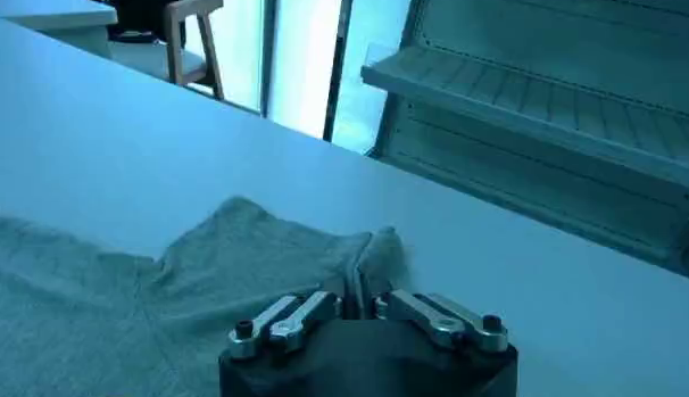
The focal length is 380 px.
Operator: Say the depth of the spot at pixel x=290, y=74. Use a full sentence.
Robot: The camera is separated from the spot at pixel x=290, y=74 by 2.0 m.
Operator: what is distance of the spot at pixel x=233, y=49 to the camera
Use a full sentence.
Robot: The range from the camera to the spot at pixel x=233, y=49 is 2.1 m.
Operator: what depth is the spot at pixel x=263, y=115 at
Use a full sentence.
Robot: The depth of the spot at pixel x=263, y=115 is 2.1 m.
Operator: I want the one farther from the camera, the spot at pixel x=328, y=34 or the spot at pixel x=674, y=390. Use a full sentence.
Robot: When the spot at pixel x=328, y=34 and the spot at pixel x=674, y=390 are compared by camera distance, the farther is the spot at pixel x=328, y=34.
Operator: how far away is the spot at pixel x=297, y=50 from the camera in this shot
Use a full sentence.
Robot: Relative to the camera, the spot at pixel x=297, y=50 sits at a depth of 1.9 m.
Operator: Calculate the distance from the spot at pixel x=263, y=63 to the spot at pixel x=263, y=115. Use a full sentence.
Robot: A string stretched from the spot at pixel x=263, y=63 to the spot at pixel x=263, y=115 would measure 0.3 m.
